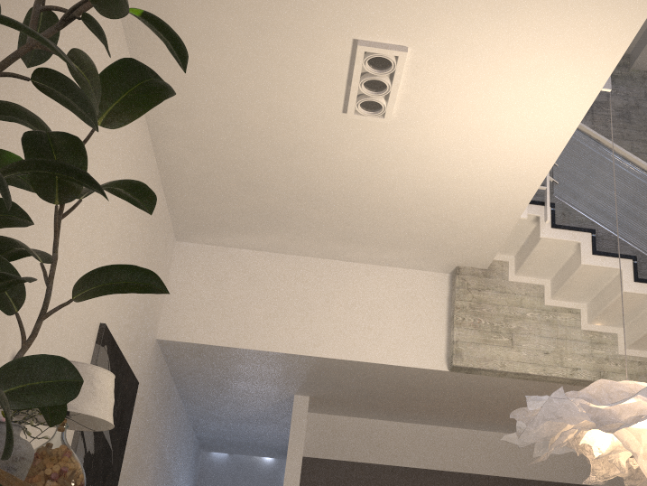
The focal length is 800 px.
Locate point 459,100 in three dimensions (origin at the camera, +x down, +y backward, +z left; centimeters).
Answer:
(-78, -436, -75)

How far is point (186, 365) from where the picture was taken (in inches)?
264

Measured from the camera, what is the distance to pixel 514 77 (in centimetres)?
412

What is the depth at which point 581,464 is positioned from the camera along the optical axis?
7775 millimetres

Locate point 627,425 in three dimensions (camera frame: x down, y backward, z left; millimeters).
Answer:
(713, -3059, -1191)

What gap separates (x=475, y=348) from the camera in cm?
605

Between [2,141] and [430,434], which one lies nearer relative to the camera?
[2,141]

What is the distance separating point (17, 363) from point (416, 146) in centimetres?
361

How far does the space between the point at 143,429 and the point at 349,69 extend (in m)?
3.31

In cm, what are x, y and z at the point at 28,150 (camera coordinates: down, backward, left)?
(-18, -163, 58)

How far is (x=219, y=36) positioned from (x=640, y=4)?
6.69ft

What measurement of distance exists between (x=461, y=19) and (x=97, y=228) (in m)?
2.08

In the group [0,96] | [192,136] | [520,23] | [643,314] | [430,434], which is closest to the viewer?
[0,96]

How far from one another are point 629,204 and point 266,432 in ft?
16.1

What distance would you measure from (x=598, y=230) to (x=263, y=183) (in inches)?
115

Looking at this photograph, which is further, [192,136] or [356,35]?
[192,136]

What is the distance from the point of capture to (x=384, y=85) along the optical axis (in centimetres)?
428

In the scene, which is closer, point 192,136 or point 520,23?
point 520,23

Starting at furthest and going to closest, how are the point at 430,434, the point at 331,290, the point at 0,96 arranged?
the point at 430,434
the point at 331,290
the point at 0,96

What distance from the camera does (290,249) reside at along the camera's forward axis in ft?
21.0

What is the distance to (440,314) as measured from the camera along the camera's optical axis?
20.8ft

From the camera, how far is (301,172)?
5.25 meters

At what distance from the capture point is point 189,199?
5.78m
